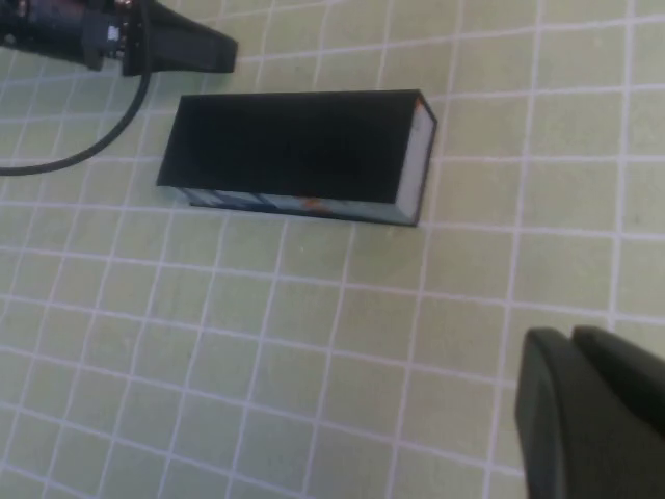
farther object (pixel [76, 287] | pixel [476, 335]):
Pixel [76, 287]
straight-line distance pixel [135, 476] to pixel [476, 335]:
0.227 m
pixel [420, 264] camera range:
0.355 m
lens-to-pixel [347, 115] distance:
0.358 m
